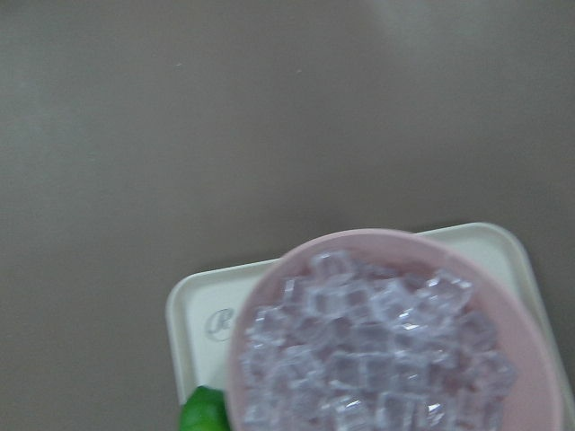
point (241, 230) distance from lens (cm) = 38.9
which nearer point (13, 39) vs point (309, 74) = point (309, 74)
point (53, 82) or point (570, 39) farther away = point (53, 82)
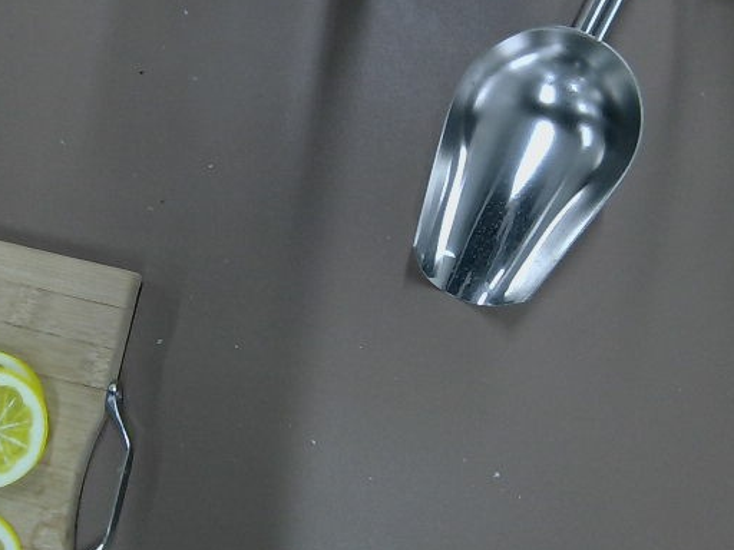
point (691, 20) distance from lens (cm) = 38.8
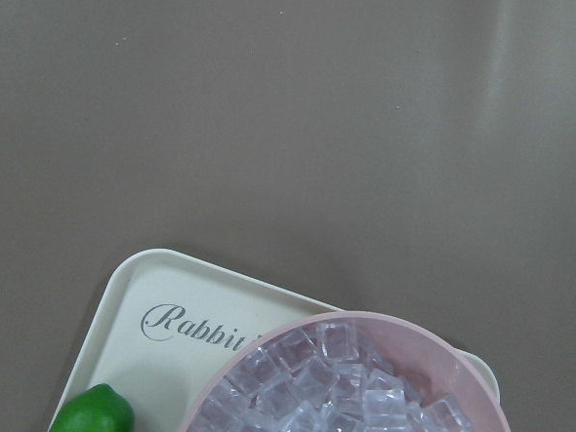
point (48, 375) distance from lens (cm) = 30.6
